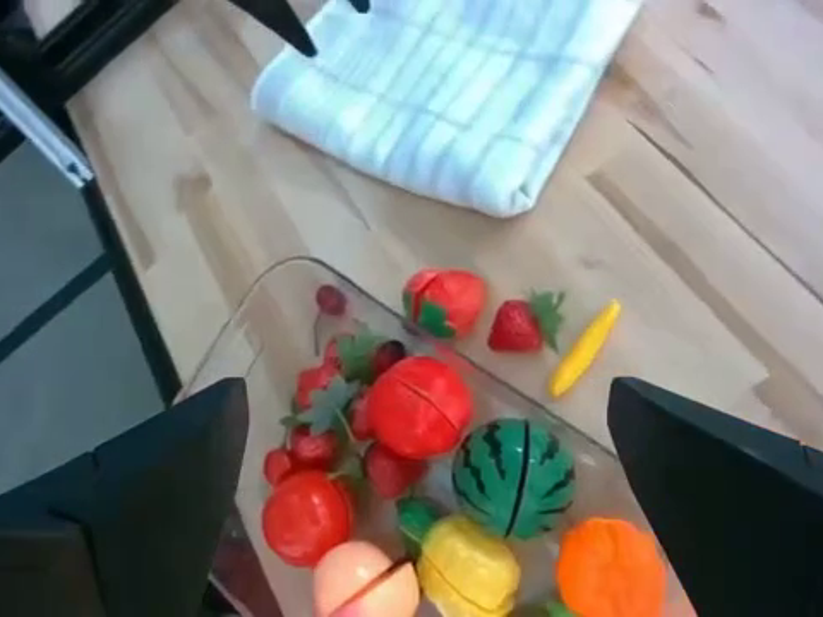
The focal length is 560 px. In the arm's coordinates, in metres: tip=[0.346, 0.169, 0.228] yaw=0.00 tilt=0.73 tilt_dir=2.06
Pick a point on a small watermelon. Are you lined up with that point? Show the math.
Small watermelon: pixel (516, 477)
Where the gripper would land, going straight down: (572, 441)
Error right in the image ≈ -0.020 m
Error up in the image ≈ -0.018 m
Image right, in the arm's axes = (cos(yaw), sin(yaw)) = (cos(0.00), sin(0.00)) = (1.000, 0.000)
Image up, in the arm's axes = (-sin(yaw), cos(yaw)) = (0.000, 1.000)
Move = error right × image right + error up × image up = -0.020 × (1.000, 0.000) + (-0.018) × (0.000, 1.000) = (-0.020, -0.018) m
New position = tip + move = (0.346, 0.169) + (-0.020, -0.018) = (0.326, 0.151) m
Distance to move = √((-0.020)² + (-0.018)²) = 0.027 m
Lined up (within 0.02 m)? 0.027 ≥ 0.02, so no
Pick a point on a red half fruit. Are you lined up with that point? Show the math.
Red half fruit: pixel (443, 300)
Where the gripper would land, going straight down: (572, 441)
Error right in the image ≈ -0.062 m
Error up in the image ≈ 0.080 m
Image right, in the arm's axes = (cos(yaw), sin(yaw)) = (cos(0.00), sin(0.00)) = (1.000, 0.000)
Image up, in the arm's axes = (-sin(yaw), cos(yaw)) = (0.000, 1.000)
Move = error right × image right + error up × image up = -0.062 × (1.000, 0.000) + 0.080 × (0.000, 1.000) = (-0.062, 0.080) m
New position = tip + move = (0.346, 0.169) + (-0.062, 0.080) = (0.284, 0.249) m
Distance to move = √((-0.062)² + 0.080²) = 0.101 m
Lined up (within 0.02 m)? 0.101 ≥ 0.02, so no
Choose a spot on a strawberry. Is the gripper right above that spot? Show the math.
Strawberry: pixel (528, 321)
Where the gripper would land, going straight down: (572, 441)
Error right in the image ≈ -0.016 m
Error up in the image ≈ 0.067 m
Image right, in the arm's axes = (cos(yaw), sin(yaw)) = (cos(0.00), sin(0.00)) = (1.000, 0.000)
Image up, in the arm's axes = (-sin(yaw), cos(yaw)) = (0.000, 1.000)
Move = error right × image right + error up × image up = -0.016 × (1.000, 0.000) + 0.067 × (0.000, 1.000) = (-0.016, 0.067) m
New position = tip + move = (0.346, 0.169) + (-0.016, 0.067) = (0.330, 0.236) m
Distance to move = √((-0.016)² + 0.067²) = 0.069 m
Lined up (within 0.02 m)? 0.069 ≥ 0.02, so no
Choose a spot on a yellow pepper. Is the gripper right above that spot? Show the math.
Yellow pepper: pixel (585, 345)
Where the gripper would land, going straight down: (572, 441)
Error right in the image ≈ 0.012 m
Error up in the image ≈ 0.054 m
Image right, in the arm's axes = (cos(yaw), sin(yaw)) = (cos(0.00), sin(0.00)) = (1.000, 0.000)
Image up, in the arm's axes = (-sin(yaw), cos(yaw)) = (0.000, 1.000)
Move = error right × image right + error up × image up = 0.012 × (1.000, 0.000) + 0.054 × (0.000, 1.000) = (0.012, 0.054) m
New position = tip + move = (0.346, 0.169) + (0.012, 0.054) = (0.358, 0.223) m
Distance to move = √(0.012² + 0.054²) = 0.055 m
Lined up (within 0.02 m)? 0.055 ≥ 0.02, so no
